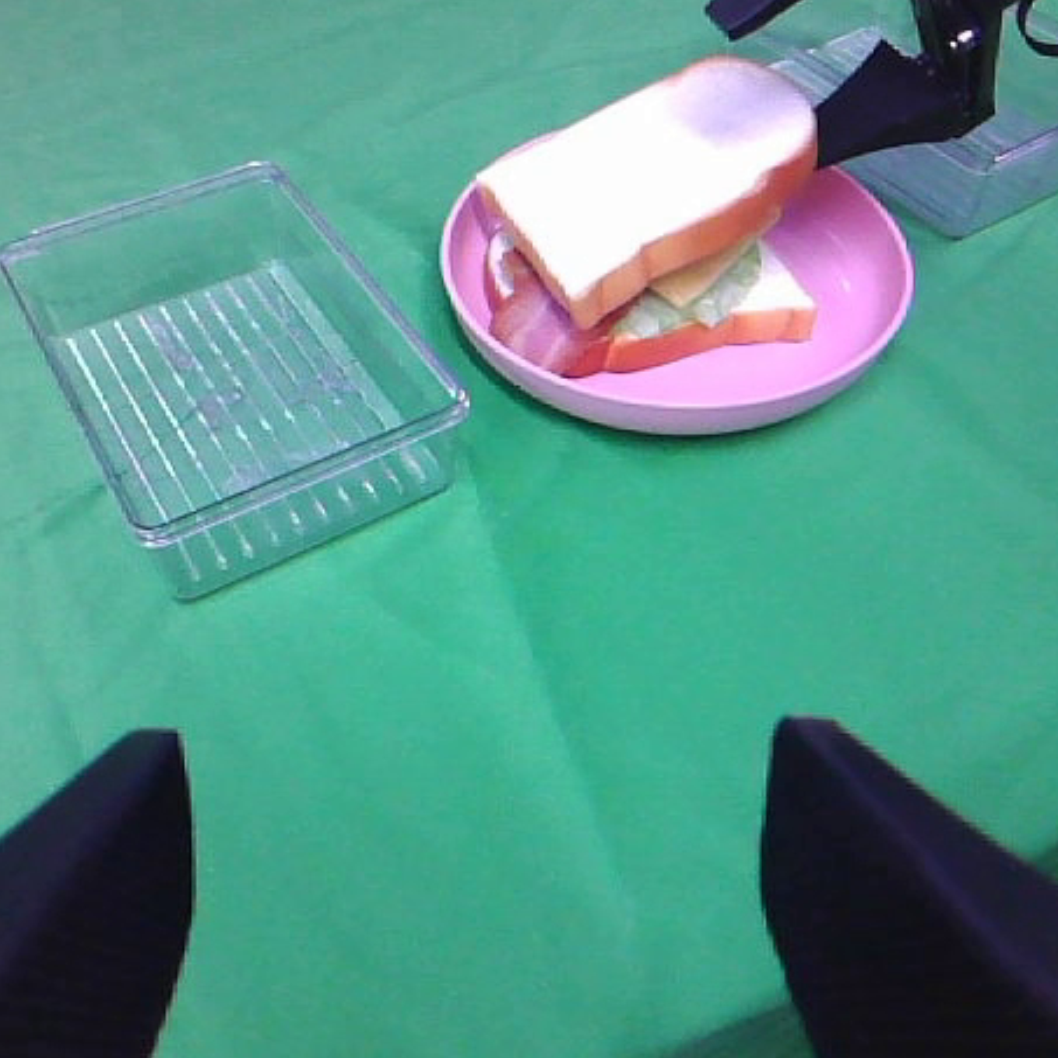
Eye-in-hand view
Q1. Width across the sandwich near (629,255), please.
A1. about 13.8 centimeters

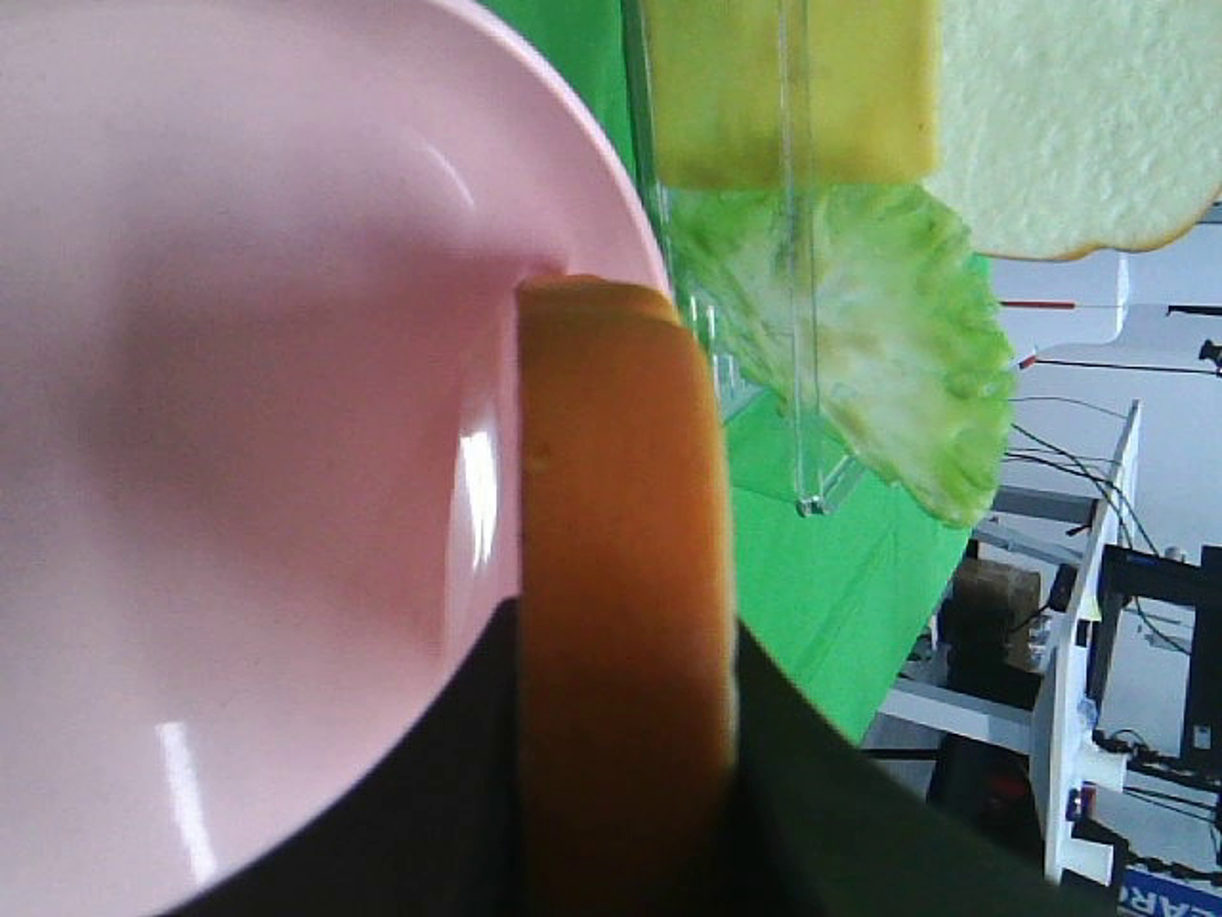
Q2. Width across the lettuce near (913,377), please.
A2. about 5.9 centimeters

